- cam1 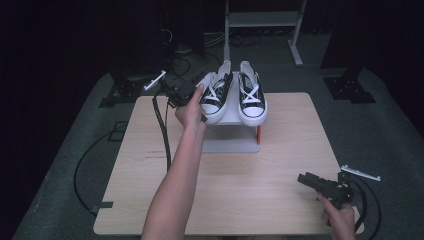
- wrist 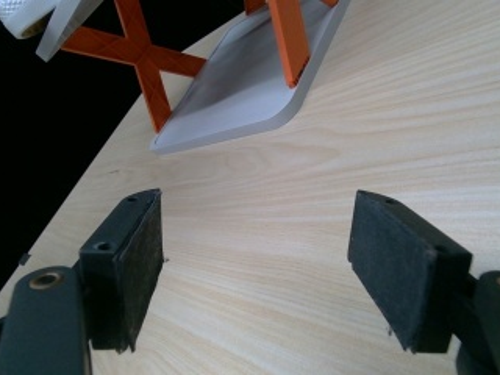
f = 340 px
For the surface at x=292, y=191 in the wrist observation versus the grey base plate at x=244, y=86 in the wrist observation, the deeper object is the grey base plate at x=244, y=86 in the wrist observation.
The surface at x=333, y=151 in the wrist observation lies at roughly 0.222 m from the camera.
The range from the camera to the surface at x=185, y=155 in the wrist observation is 0.376 m.
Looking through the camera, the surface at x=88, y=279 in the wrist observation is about 0.066 m away.
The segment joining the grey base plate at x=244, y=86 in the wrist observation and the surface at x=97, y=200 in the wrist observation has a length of 0.287 m.
